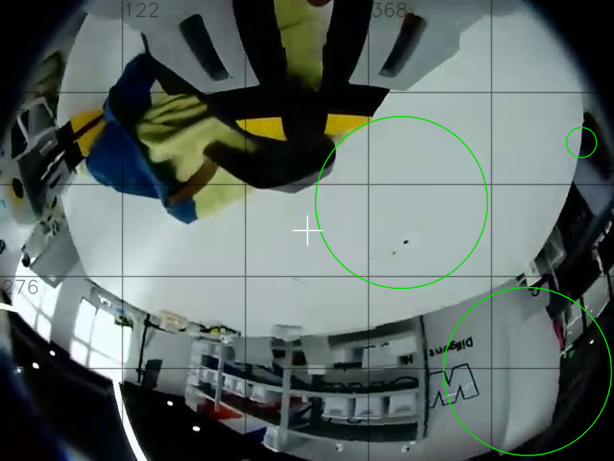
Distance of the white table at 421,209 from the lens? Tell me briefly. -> Roughly 0.242 m from the viewpoint.
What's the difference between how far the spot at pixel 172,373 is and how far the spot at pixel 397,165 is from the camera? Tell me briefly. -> About 2.918 m further away.
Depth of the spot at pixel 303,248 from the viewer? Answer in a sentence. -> The spot at pixel 303,248 sits about 0.323 m away.
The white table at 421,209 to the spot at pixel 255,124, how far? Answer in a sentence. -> I get 0.242 m.
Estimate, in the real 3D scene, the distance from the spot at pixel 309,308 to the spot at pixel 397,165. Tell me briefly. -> Straight line: 0.501 m.
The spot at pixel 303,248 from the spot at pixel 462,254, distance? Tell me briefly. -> Estimated: 0.332 m.
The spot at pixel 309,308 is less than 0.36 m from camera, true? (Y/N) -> N.
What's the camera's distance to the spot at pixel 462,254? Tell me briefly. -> 0.327 m or so.
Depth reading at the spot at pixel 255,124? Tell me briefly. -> Estimated at 0.085 m.
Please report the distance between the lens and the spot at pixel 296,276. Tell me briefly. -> 0.404 m from the camera.
